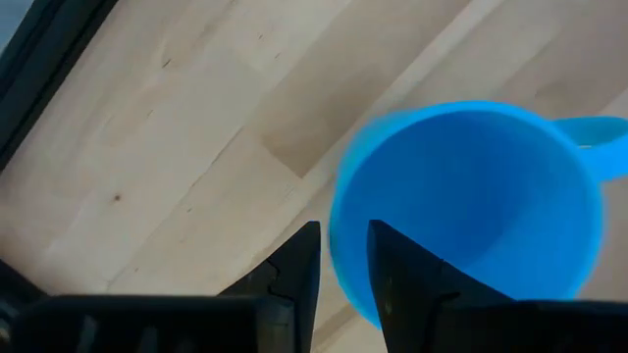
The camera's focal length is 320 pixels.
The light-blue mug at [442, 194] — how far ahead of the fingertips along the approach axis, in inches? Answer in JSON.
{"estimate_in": 2.8}
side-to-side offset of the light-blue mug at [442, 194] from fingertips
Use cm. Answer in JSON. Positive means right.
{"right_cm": 6.1}
